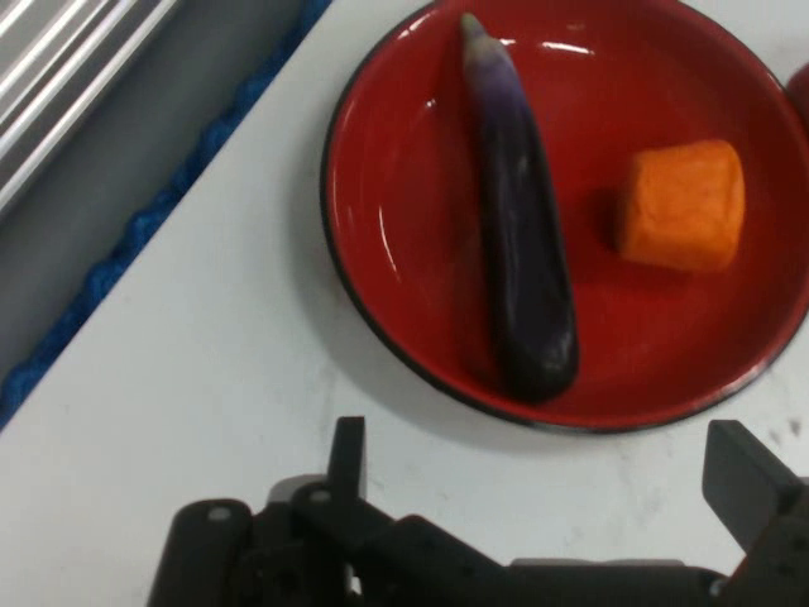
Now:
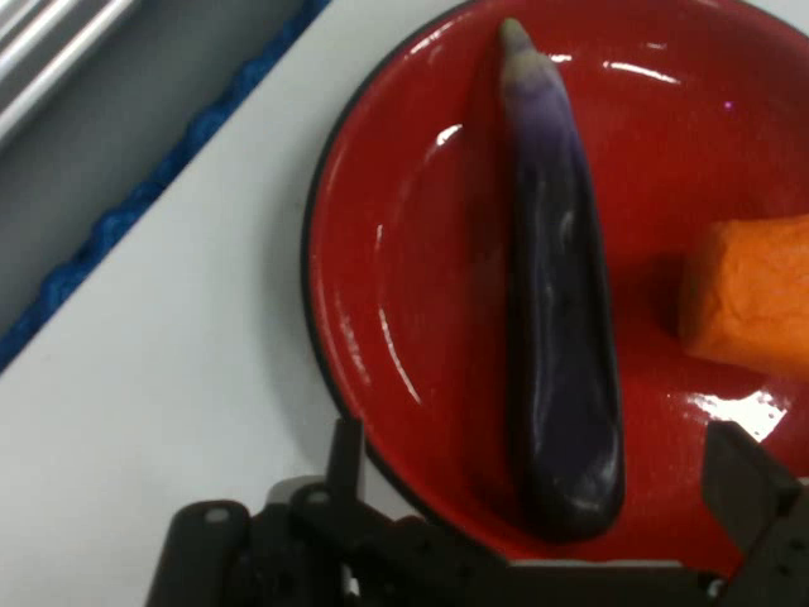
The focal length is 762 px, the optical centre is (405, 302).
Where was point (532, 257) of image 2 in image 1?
[497, 190]
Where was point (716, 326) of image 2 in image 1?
[638, 227]
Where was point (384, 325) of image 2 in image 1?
[387, 257]
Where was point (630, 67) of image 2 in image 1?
[559, 45]
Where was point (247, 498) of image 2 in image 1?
[291, 395]
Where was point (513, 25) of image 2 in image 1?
[470, 18]
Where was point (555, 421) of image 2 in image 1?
[523, 307]
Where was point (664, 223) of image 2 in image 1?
[600, 164]
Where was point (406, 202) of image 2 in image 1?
[396, 163]
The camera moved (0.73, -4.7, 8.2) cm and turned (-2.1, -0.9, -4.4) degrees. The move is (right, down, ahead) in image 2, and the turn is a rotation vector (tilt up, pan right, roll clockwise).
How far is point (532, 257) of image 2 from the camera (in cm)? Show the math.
Match in image 1: (497, 190)
Lens distortion: small
Without the rotation = (497, 190) rotated by (2.1, 0.9, 4.4) degrees = (519, 169)
Shift in y = 169 − 257 = -88 px
Pixels from centre = 169 − 302 = -133 px
Depth = (focal length × move down − pixels from centre × move ahead) ÷ shift = (762 × (-4.7) − (-133) × 8.2) ÷ (-88) = (-3581.4 − (-1090.6)) ÷ (-88) = -2490.8 ÷ (-88) = 28.3 cm
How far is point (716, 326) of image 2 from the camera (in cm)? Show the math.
Match in image 1: (638, 227)
Lens distortion: small
Without the rotation = (638, 227) rotated by (2.1, 0.9, 4.4) degrees = (658, 217)
Shift in y = 217 − 326 = -109 px
Pixels from centre = 217 − 302 = -85 px
Depth = (focal length × move down − pixels from centre × move ahead) ÷ shift = (762 × (-4.7) − (-85) × 8.2) ÷ (-109) = (-3581.4 − (-697)) ÷ (-109) = -2884.4 ÷ (-109) = 26.5 cm
